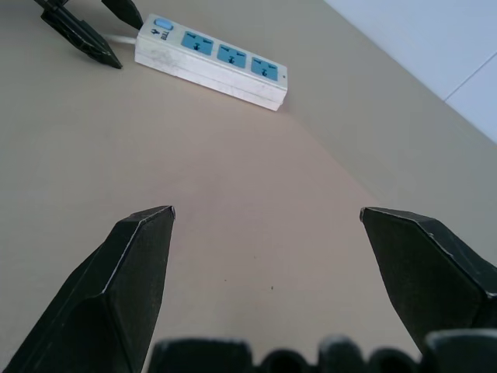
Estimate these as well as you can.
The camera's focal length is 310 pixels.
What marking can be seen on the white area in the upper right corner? A thin dark line runs diagonally across it.
How long is the thing near x=212, y=61, as best you can tell? 6.6in
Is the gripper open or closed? The gripper is open, with a wide gap between its two dark jaws.
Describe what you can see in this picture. Two dark gripper jaws are spread over a plain beige surface, with a white power strip with blue sockets near the top, another dark pointed object at the upper left, and a white area at the upper right.
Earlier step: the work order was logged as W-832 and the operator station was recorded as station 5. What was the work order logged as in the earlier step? The work order was logged as W-832.
